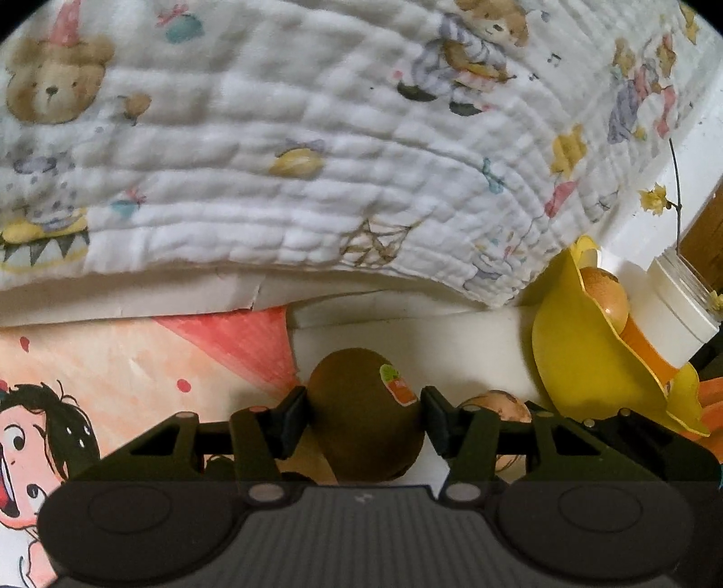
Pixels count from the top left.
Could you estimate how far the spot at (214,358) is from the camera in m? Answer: 0.158
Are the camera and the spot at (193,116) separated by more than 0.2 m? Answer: Nope.
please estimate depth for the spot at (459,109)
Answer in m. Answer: 0.099
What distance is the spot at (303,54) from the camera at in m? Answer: 0.068
